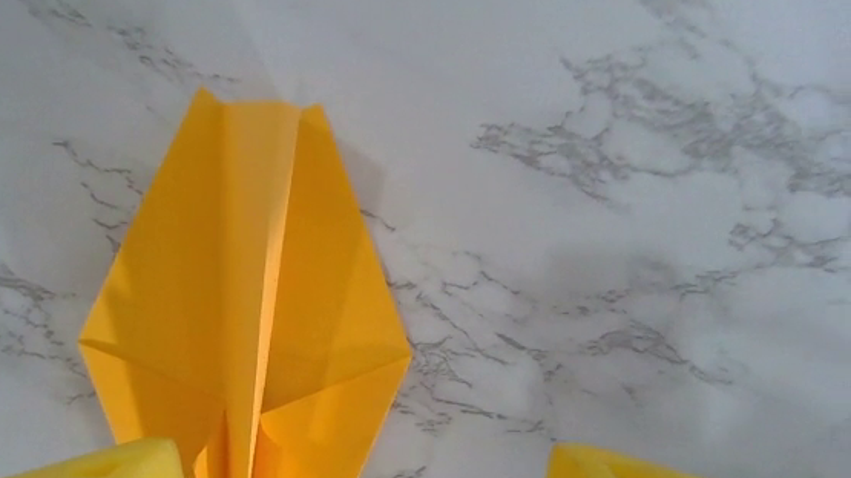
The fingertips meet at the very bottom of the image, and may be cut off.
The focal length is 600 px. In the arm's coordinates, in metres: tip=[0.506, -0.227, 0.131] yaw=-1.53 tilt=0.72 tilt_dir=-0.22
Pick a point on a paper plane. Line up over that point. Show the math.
Paper plane: pixel (246, 383)
Where the gripper would land: (294, 431)
Error right in the image ≈ -0.016 m
Error up in the image ≈ 0.016 m
Image right, in the arm's axes = (cos(yaw), sin(yaw)) = (cos(-1.53), sin(-1.53)) = (0.041, -0.999)
Image up, in the arm's axes = (-sin(yaw), cos(yaw)) = (0.999, 0.041)
Move = error right × image right + error up × image up = -0.016 × (0.041, -0.999) + 0.016 × (0.999, 0.041) = (0.015, 0.017) m
New position = tip + move = (0.506, -0.227) + (0.015, 0.017) = (0.521, -0.210) m
Distance to move = √(0.015² + 0.017²) = 0.023 m
Lined up to begin with (within 0.02 m)? 0.023 ≥ 0.02, so no
